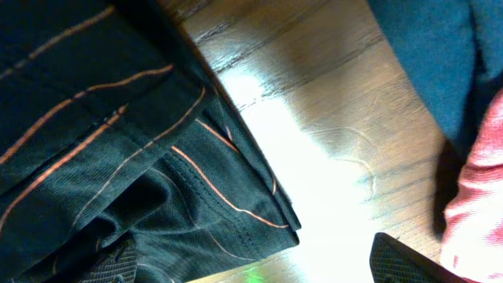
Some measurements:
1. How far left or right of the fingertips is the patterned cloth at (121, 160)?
3.3 cm to the left.
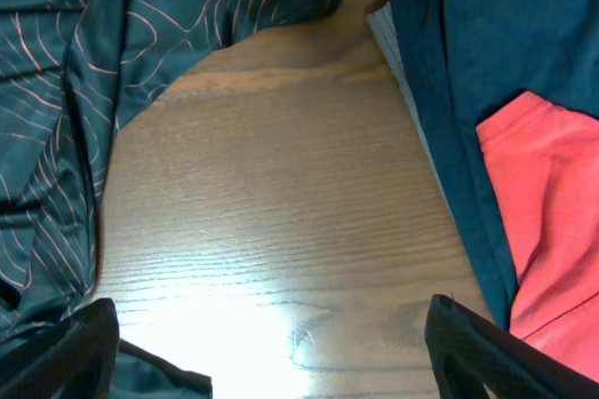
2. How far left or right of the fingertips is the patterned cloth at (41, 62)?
17.7 cm to the left.
